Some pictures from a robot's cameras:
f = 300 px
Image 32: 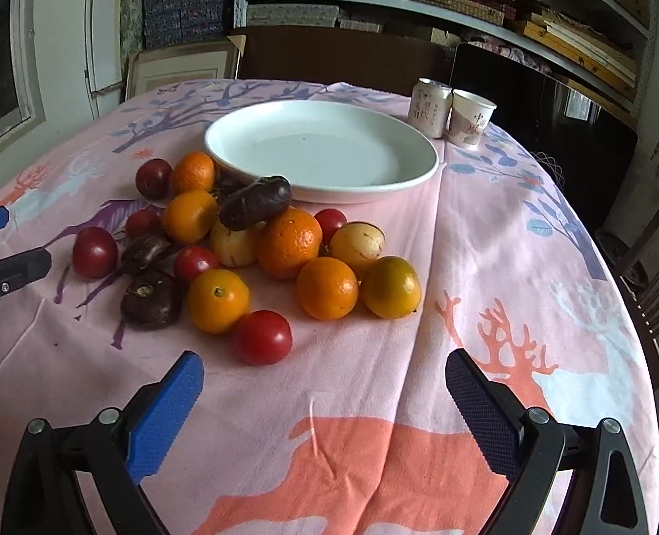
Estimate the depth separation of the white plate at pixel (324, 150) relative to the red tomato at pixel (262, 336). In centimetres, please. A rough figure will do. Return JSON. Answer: {"value_cm": 19}
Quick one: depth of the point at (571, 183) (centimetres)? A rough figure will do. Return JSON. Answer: {"value_cm": 98}
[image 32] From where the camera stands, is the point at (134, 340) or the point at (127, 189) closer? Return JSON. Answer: {"value": "point at (134, 340)"}
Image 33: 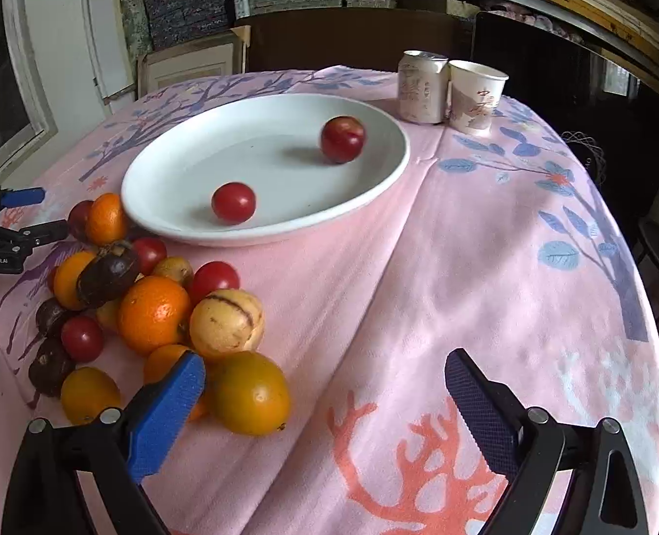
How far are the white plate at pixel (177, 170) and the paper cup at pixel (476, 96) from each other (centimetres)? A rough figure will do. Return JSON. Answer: {"value_cm": 34}
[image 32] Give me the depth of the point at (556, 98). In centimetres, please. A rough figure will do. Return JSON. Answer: {"value_cm": 79}
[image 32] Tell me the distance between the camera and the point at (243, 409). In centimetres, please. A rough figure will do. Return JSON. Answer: {"value_cm": 13}
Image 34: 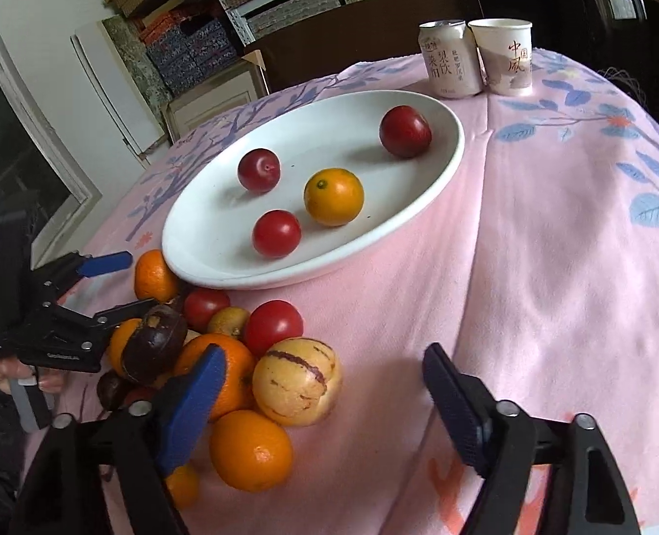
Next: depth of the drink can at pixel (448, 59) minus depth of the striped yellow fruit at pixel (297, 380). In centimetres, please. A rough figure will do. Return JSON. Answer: {"value_cm": 14}
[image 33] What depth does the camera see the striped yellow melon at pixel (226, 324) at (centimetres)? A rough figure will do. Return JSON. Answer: {"value_cm": 13}
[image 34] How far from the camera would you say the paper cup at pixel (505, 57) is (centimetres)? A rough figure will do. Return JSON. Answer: {"value_cm": 21}
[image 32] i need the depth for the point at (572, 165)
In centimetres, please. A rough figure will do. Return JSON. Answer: {"value_cm": 93}
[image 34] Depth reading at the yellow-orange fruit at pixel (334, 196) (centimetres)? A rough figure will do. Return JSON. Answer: {"value_cm": 18}
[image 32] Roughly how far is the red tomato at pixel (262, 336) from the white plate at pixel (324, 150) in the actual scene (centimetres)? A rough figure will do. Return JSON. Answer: {"value_cm": 26}
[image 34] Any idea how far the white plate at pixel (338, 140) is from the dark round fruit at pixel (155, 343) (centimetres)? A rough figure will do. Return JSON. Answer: {"value_cm": 25}
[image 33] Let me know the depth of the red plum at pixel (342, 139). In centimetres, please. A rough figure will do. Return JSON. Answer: {"value_cm": 24}
